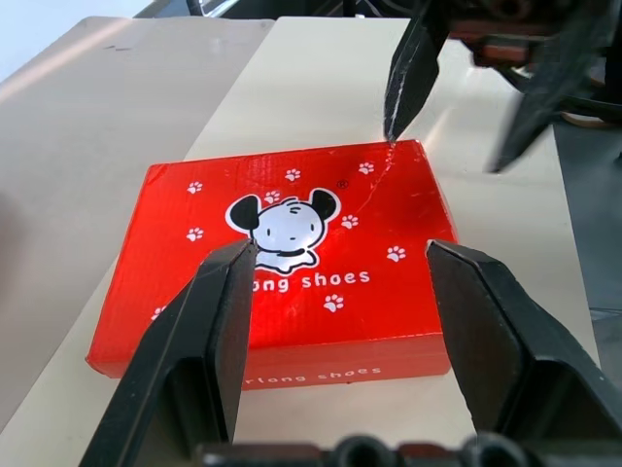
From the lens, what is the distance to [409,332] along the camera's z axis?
0.191m

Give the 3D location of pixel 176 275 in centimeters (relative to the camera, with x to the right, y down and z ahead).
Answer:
(-8.0, 2.4, 22.9)

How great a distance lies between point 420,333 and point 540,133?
0.106 m

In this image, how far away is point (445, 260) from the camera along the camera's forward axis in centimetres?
9.5

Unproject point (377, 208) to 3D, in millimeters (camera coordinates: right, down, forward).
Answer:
(44, -17, 246)

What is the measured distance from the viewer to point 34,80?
0.568m

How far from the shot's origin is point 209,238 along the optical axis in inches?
9.62

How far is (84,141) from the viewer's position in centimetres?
45.2

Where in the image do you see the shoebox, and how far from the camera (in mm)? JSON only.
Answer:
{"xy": [293, 208], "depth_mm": 253}

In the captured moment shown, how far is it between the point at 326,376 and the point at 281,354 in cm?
4.7

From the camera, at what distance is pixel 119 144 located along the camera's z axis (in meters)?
0.440

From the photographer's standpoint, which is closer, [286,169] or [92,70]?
[286,169]

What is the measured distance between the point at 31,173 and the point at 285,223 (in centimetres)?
35.0

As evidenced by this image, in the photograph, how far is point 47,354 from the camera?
285 millimetres

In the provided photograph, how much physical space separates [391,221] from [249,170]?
11.0 centimetres

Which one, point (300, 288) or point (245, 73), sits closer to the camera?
point (300, 288)

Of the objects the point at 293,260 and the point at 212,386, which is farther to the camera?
the point at 293,260

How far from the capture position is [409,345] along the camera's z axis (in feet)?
0.657
